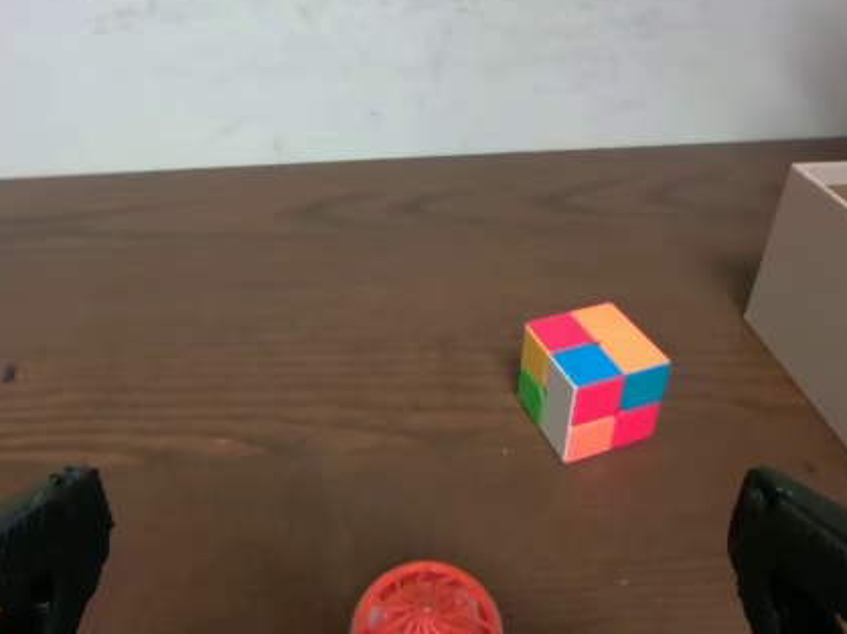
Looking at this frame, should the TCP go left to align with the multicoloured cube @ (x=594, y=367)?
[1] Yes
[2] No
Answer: 2
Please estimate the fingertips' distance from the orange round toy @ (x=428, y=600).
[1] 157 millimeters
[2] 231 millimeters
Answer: 1
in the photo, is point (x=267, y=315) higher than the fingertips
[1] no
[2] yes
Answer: 2
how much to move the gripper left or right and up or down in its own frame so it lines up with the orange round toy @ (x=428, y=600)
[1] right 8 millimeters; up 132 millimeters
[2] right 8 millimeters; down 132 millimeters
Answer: 2
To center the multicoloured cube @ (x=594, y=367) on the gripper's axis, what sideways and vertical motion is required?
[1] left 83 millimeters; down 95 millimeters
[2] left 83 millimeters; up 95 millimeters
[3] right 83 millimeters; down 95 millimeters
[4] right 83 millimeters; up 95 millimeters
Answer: 3
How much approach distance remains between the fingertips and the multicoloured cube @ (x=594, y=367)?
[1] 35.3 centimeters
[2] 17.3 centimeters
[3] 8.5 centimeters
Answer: 2
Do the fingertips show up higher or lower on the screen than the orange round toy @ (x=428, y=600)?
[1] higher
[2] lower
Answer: 1
